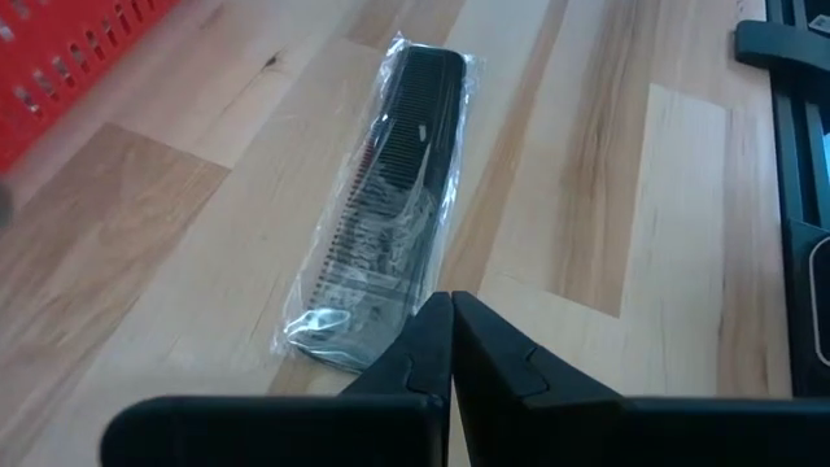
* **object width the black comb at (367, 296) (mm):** 31
